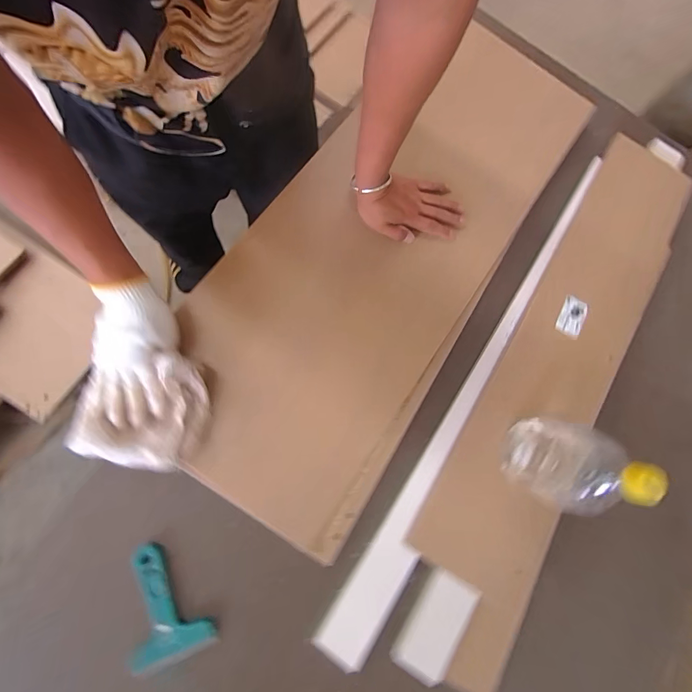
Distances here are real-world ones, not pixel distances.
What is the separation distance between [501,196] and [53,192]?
63.3cm

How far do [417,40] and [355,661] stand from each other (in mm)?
713

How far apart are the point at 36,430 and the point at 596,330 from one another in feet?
4.513

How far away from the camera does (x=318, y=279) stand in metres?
0.554

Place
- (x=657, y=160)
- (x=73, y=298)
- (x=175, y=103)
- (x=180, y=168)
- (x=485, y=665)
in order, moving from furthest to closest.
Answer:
(x=73, y=298) → (x=657, y=160) → (x=180, y=168) → (x=485, y=665) → (x=175, y=103)

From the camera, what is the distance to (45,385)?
33.67 inches

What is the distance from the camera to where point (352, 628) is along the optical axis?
475mm

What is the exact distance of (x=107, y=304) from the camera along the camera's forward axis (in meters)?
0.425

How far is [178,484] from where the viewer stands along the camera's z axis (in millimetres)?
492

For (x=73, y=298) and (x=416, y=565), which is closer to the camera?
(x=416, y=565)

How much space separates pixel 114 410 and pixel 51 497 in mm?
954

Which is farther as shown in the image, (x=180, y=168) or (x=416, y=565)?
(x=180, y=168)

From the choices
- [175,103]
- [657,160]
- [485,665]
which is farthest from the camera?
[657,160]

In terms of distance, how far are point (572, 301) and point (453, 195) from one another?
25.6 centimetres

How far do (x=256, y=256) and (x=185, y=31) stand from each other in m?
0.284

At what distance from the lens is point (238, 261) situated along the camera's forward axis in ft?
1.738

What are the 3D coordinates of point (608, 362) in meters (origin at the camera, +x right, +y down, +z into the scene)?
(0.401, 0.025, 0.548)

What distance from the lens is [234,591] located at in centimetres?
46.9

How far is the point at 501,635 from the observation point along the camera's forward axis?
476 millimetres

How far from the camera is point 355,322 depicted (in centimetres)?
55.9

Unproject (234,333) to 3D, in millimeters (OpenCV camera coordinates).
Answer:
(-166, -20, 516)

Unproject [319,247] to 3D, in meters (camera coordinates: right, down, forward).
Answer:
(-0.043, -0.158, 0.557)

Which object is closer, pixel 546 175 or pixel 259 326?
pixel 259 326
